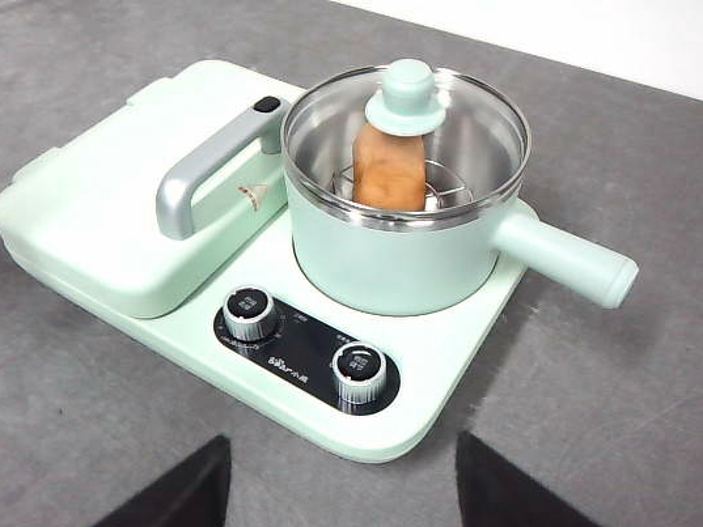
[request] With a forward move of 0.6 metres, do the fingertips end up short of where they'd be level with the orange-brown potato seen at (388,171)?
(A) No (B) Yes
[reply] A
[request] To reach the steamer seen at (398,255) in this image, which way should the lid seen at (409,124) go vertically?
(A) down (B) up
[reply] A
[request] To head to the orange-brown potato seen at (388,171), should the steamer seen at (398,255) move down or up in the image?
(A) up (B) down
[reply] A
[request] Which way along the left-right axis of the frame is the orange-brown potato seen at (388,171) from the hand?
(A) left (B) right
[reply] B
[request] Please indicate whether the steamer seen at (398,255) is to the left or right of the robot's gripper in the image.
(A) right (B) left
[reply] A
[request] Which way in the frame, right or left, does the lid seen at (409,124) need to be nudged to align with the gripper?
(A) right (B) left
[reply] B
